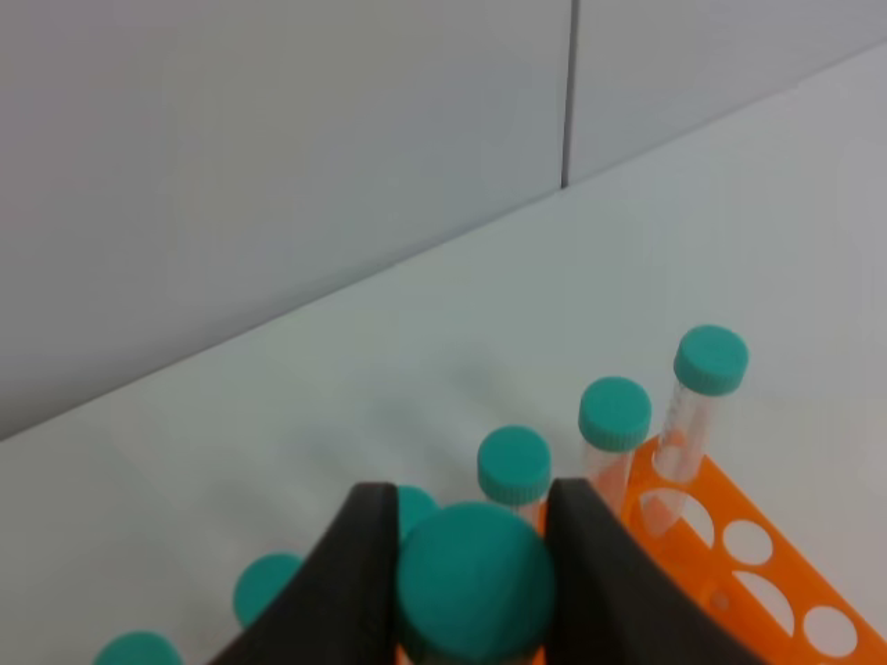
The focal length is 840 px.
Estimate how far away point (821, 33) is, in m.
0.529
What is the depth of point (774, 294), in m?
0.421
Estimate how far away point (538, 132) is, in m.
0.440
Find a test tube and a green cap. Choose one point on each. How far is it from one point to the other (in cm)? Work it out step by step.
Test tube: at (614, 408), depth ≈ 23.7 cm
Green cap: at (476, 568), depth ≈ 10.4 cm
Gap in the image plane ≈ 4.4 cm
Depth gap = 23.7 - 10.4 = 13.3 cm
Total distance = √(gap in the image plane² + depth gap²) = √(4.4² + 13.3²) = 14.0 cm
